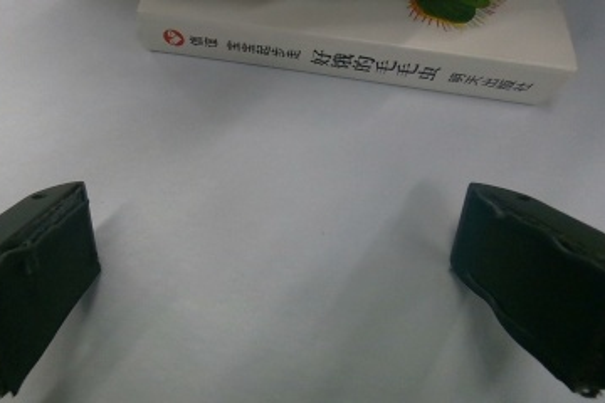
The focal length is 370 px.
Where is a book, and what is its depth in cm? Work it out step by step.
Location: (363, 51)
Edges: (153, 52), (573, 52)
Size in the image = 573 - 153 = 420 px
Real size ≈ 13.3 cm
Distance from the camera = focal length * real size / size in the image = 370 * 13.3 / 420 = 11.7 cm
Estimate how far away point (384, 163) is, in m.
0.11
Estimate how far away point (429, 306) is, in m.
0.09
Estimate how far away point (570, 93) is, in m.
0.12
